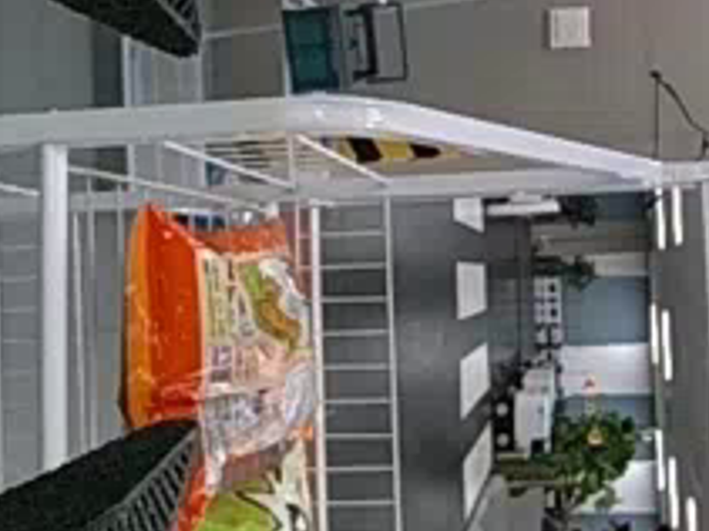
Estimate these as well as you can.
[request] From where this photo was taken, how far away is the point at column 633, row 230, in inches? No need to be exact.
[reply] The point at column 633, row 230 sits 444 in from the camera.
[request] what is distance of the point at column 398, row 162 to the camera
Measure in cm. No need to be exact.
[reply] From where the picture was taken, the point at column 398, row 162 is about 236 cm away.
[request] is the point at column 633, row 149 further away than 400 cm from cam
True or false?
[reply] false
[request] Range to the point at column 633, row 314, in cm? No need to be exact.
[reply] The depth of the point at column 633, row 314 is 1077 cm.
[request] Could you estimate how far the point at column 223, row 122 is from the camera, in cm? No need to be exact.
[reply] Looking through the camera, the point at column 223, row 122 is about 35 cm away.
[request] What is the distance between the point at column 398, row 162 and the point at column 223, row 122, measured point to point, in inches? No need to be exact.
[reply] The point at column 223, row 122 lies at a distance from the point at column 398, row 162 of about 80 in.
